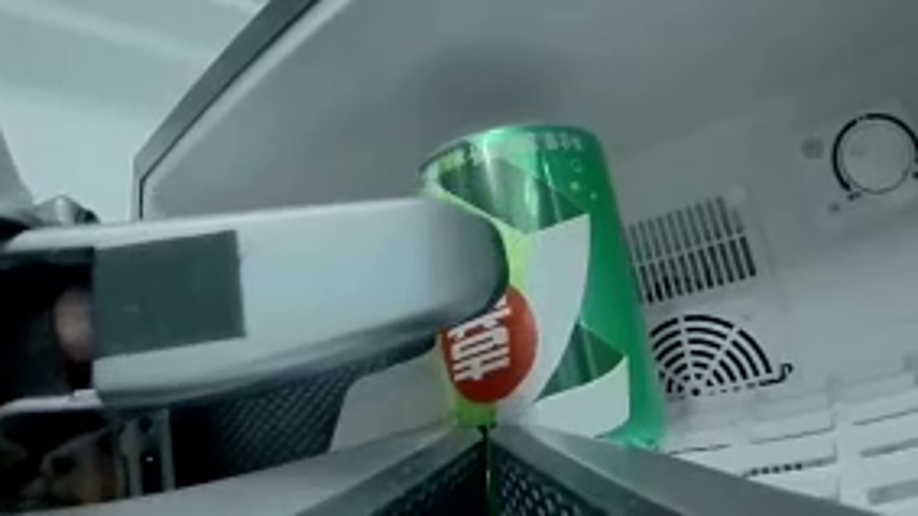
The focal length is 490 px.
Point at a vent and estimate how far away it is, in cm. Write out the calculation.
Pixel: (689, 251)
Edge pixels: (679, 209), (702, 290)
Apparent size = sqrt((702 - 679)**2 + (290 - 209)**2) = 84 px
Real size ~ 4.8 cm
Depth = focal length * real size / apparent size = 490 * 4.8 / 84 = 28.0 cm
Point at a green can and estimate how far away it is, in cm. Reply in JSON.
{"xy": [559, 355], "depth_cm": 11.6}
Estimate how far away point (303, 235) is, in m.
0.08
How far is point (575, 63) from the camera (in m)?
0.18
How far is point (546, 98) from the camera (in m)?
0.20
